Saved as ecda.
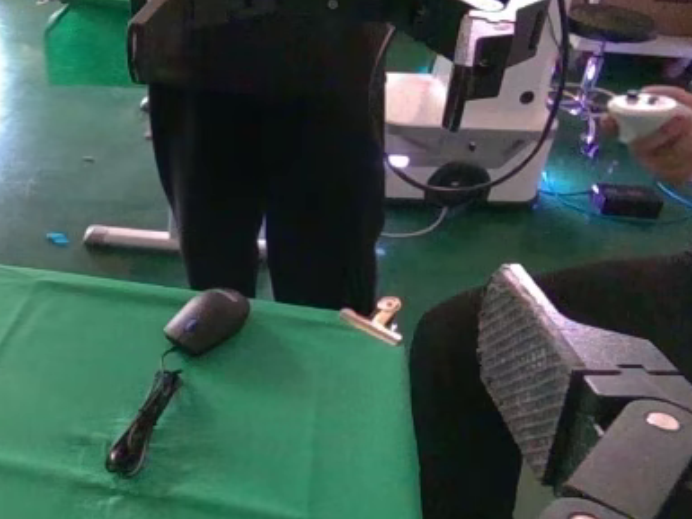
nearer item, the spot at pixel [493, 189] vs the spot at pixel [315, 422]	The spot at pixel [315, 422]
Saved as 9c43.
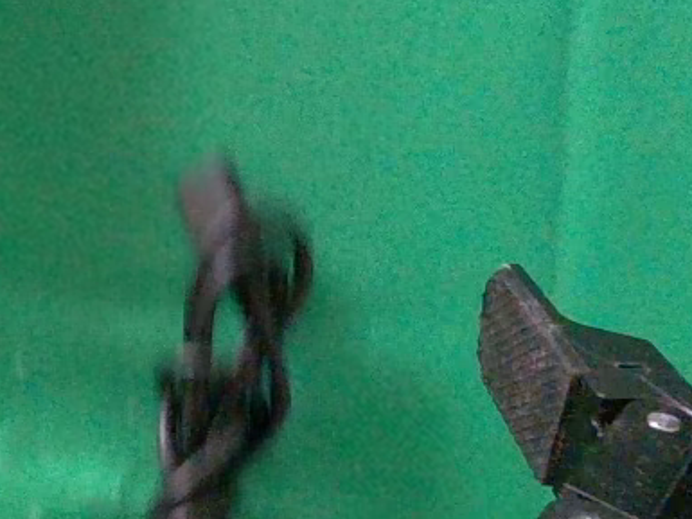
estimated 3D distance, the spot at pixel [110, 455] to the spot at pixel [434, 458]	0.11 metres
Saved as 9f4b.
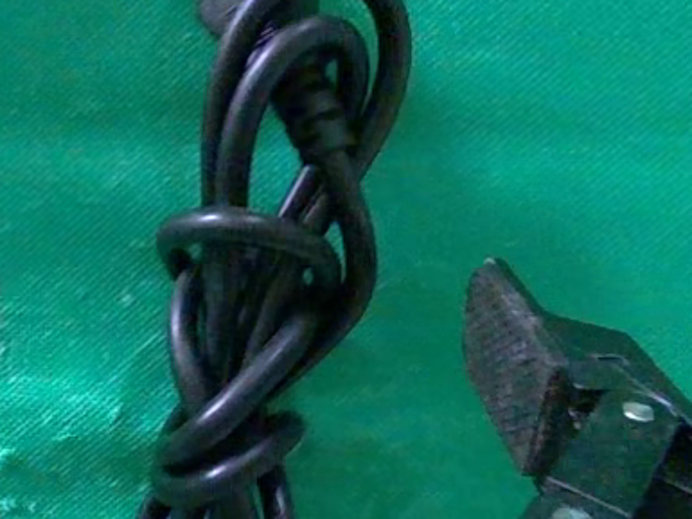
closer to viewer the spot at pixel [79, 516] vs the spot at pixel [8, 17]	The spot at pixel [8, 17]
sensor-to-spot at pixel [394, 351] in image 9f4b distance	0.20 metres
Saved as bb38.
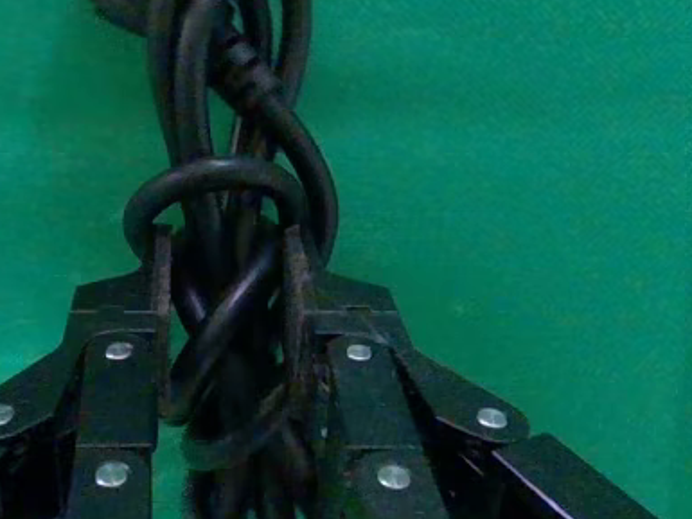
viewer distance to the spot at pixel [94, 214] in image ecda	2.40 metres
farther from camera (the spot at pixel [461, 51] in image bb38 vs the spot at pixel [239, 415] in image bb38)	The spot at pixel [461, 51] in image bb38
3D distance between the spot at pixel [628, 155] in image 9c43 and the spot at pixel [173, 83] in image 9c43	0.16 metres
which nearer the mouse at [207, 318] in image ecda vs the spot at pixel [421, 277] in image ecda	The mouse at [207, 318] in image ecda
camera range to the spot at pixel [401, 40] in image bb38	0.20 metres
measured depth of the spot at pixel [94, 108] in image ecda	3.00 metres
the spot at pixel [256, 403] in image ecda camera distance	0.75 metres
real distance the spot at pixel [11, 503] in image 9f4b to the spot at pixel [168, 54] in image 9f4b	0.12 metres
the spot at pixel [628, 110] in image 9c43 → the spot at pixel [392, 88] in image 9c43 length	0.08 metres
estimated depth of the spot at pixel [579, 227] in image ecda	2.72 metres
